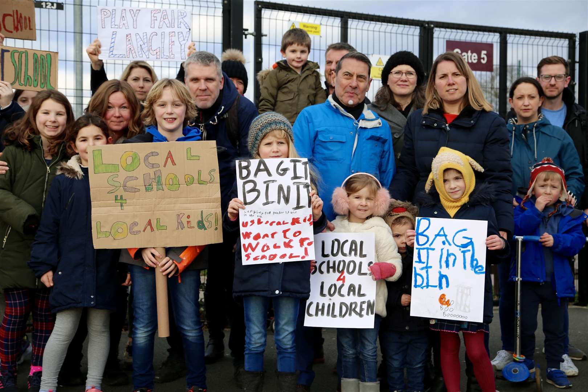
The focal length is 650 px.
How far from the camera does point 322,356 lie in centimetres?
560

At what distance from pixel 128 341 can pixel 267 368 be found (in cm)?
128

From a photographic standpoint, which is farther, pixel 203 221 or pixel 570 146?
pixel 570 146

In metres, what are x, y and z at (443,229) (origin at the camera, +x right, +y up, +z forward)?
(1.01, -0.23, 4.36)

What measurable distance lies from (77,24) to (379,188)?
3.90 metres

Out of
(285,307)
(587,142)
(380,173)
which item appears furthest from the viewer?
(587,142)

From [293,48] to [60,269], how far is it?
11.5ft

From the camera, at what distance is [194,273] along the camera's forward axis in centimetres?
445

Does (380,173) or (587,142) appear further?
(587,142)

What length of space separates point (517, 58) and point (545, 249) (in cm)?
428

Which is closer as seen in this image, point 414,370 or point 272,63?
point 414,370

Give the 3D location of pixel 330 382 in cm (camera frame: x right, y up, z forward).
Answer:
(28, -147, 511)

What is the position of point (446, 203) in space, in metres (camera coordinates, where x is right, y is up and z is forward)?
(1.04, -0.05, 4.43)

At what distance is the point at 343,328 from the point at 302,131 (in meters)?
1.47

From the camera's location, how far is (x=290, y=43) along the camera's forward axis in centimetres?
675

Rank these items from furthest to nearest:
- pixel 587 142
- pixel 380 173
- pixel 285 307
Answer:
pixel 587 142, pixel 380 173, pixel 285 307

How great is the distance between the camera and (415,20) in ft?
26.2

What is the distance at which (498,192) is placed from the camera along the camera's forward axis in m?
4.50

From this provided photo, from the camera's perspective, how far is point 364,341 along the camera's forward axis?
441 centimetres

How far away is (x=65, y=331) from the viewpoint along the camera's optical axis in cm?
441

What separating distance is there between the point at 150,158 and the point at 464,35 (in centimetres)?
534

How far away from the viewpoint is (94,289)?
4344 mm

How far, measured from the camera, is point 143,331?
4383 millimetres
